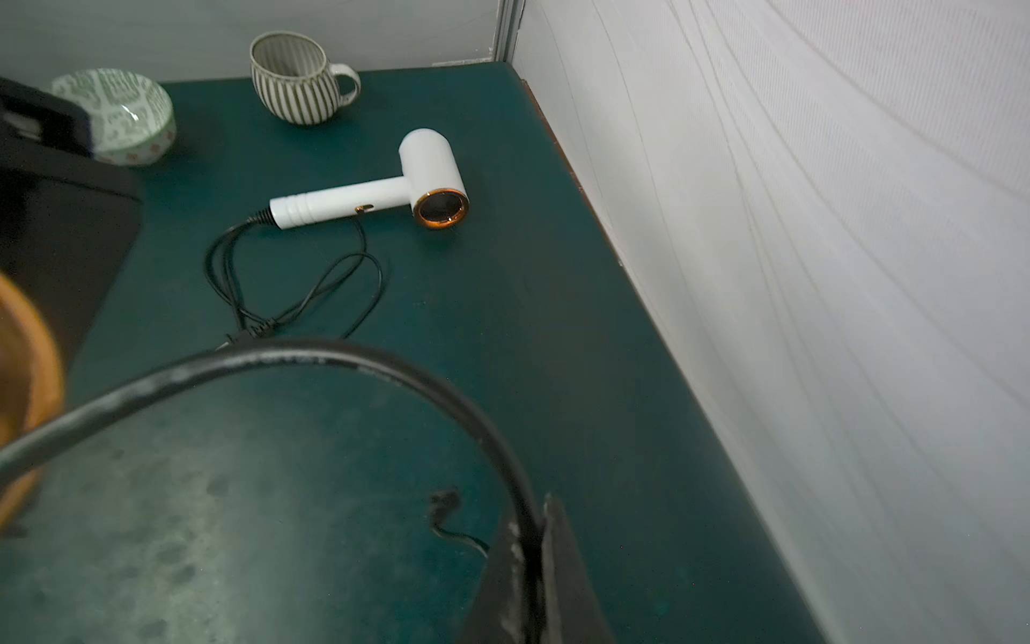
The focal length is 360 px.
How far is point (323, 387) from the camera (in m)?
0.411
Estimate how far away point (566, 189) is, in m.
0.645
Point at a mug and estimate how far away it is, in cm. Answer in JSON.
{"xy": [295, 74], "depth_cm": 52.9}
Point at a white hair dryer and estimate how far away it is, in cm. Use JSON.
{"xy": [431, 186], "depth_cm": 47.9}
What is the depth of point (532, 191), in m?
0.621
